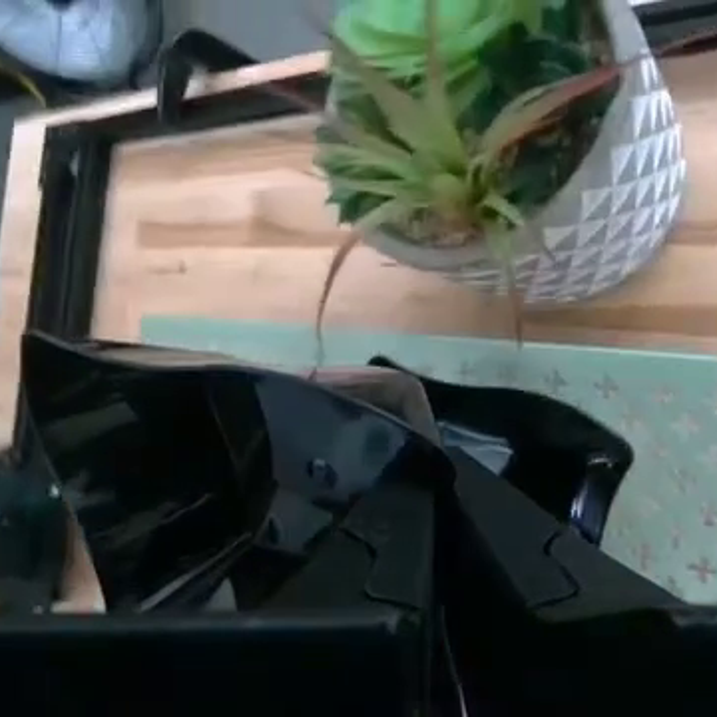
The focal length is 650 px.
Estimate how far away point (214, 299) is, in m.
0.495
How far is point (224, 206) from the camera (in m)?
0.495
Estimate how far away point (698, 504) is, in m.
0.182
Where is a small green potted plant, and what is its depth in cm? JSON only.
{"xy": [498, 152], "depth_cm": 20.6}
